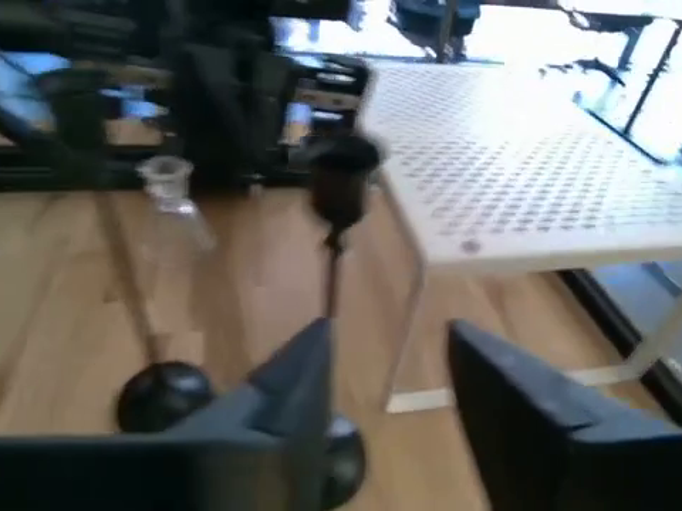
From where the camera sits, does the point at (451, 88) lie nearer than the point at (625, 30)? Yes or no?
yes
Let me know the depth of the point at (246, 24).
283 millimeters
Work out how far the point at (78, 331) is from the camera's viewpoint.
376 millimeters
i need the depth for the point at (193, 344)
377 millimeters
